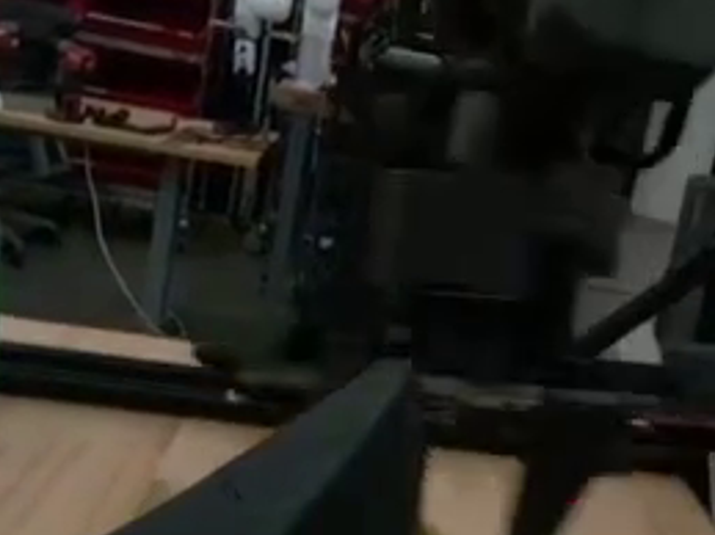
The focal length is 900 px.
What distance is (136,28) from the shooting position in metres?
3.201

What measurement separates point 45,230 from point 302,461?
3.385m

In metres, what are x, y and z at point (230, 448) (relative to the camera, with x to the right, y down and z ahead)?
(-0.099, 0.148, 0.771)

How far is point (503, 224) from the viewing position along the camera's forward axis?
246mm

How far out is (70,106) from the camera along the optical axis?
249.2 centimetres

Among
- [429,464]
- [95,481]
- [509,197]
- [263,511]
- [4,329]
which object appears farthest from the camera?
[4,329]

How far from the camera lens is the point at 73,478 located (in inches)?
27.52

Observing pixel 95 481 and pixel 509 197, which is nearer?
pixel 509 197

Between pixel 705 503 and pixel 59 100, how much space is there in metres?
2.113

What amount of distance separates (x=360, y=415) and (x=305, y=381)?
208 mm

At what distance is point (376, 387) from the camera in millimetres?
96

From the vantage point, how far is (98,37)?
123.51 inches

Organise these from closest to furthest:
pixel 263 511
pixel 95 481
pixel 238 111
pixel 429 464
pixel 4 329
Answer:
pixel 263 511, pixel 95 481, pixel 429 464, pixel 4 329, pixel 238 111

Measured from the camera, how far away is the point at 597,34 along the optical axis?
231 mm

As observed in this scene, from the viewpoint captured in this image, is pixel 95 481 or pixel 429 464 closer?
pixel 95 481

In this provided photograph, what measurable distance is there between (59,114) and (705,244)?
6.406ft

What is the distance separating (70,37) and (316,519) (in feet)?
8.830

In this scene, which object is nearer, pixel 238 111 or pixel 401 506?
pixel 401 506

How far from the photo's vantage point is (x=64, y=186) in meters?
3.264

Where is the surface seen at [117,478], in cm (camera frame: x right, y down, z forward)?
(-17.0, 15.4, 70.5)

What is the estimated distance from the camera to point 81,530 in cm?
63.6

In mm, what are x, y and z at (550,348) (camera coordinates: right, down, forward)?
(59, 25, 268)

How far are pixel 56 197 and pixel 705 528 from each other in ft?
9.507
